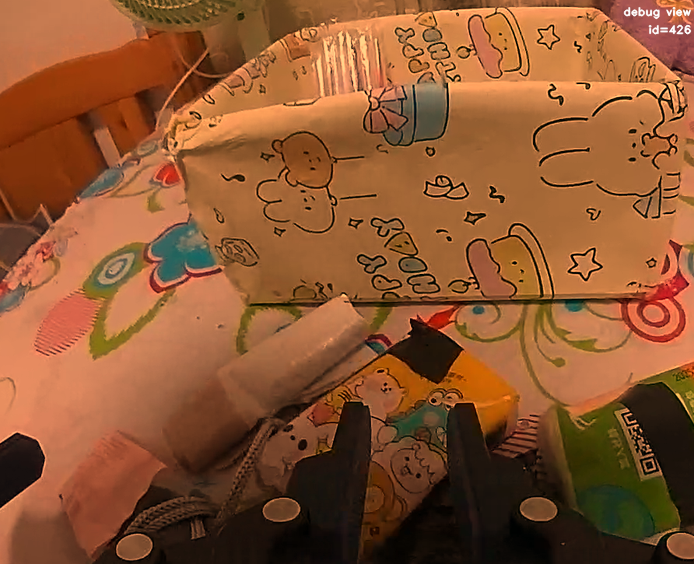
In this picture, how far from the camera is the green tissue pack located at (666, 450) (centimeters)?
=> 10.4
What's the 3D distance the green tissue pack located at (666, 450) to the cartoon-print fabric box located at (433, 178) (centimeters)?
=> 11.4
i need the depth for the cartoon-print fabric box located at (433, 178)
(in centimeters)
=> 15.9
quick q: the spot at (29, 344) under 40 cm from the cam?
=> yes
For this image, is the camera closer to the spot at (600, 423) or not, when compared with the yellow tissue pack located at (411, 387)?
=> yes
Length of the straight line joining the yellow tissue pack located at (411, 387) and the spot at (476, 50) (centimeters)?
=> 20.7
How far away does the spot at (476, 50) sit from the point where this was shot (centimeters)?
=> 25.1
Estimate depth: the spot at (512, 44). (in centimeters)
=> 24.2
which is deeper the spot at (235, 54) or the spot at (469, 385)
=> spot at (235, 54)
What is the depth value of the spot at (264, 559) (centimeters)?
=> 6.5
